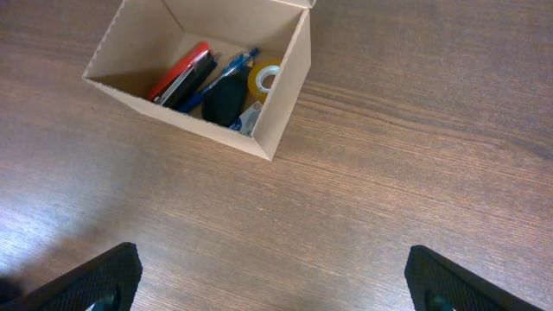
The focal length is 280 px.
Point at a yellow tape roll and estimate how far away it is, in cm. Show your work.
Position in the image: (265, 69)
Edge pixels: (253, 96), (268, 60)
Size in the image = √((268 − 253)² + (96 − 60)²) = 39 px
True size ≈ 4.9 cm
Depth = focal length × true size ÷ size in the image = 280 × 4.9 ÷ 39 = 35.2 cm
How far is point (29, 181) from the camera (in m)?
0.379
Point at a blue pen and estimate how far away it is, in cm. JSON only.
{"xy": [238, 63], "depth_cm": 35.5}
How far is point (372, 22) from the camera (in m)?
0.355
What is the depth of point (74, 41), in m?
0.418
